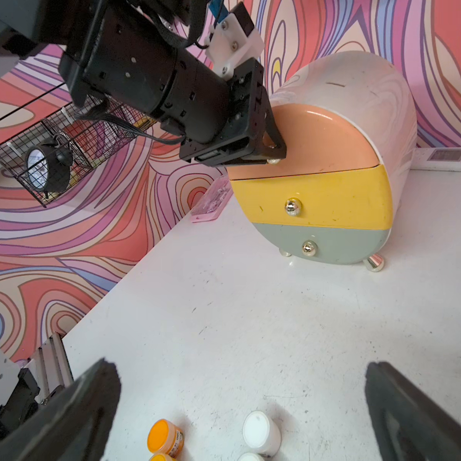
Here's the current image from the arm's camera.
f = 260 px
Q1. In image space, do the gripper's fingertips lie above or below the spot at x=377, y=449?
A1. above

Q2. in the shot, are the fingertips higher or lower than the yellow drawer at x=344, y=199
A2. lower

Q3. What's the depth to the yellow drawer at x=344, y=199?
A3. 30.9 cm

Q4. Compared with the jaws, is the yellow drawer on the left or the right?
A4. right

